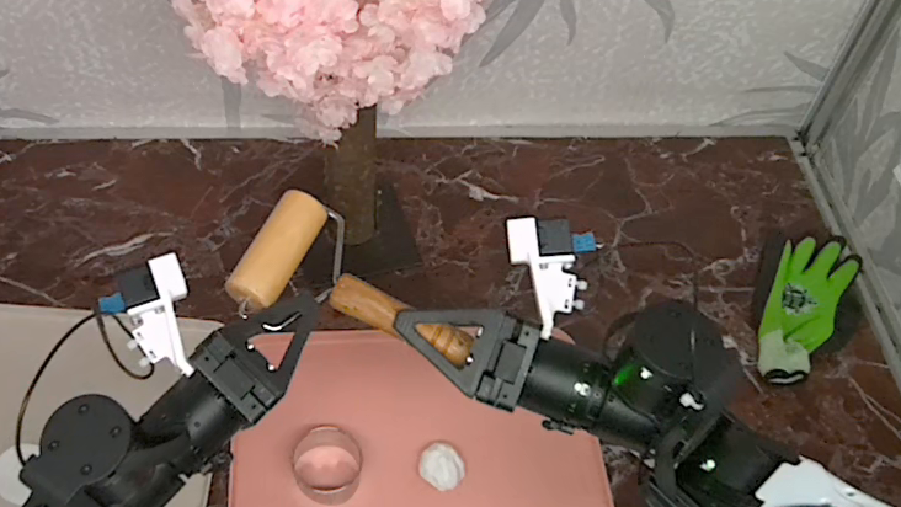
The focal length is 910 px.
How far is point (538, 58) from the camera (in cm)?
118.8
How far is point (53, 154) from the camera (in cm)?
122.1
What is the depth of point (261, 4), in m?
0.69
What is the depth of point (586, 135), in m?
1.24
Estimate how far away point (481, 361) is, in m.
0.64
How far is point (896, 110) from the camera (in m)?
1.11
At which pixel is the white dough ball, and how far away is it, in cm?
(441, 467), 89.9 cm
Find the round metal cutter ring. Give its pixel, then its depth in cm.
(326, 458), 92.7 cm
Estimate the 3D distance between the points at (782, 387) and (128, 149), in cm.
85.3
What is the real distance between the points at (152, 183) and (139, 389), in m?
0.58
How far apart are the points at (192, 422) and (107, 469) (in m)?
0.09
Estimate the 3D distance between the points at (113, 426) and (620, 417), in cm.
33.9
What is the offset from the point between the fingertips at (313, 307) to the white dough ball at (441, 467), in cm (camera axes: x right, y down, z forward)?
12.0, 18.1, 21.1
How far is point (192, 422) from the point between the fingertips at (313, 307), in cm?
12.6
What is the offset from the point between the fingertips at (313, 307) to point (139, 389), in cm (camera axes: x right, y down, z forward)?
-12.2, 5.4, -4.3
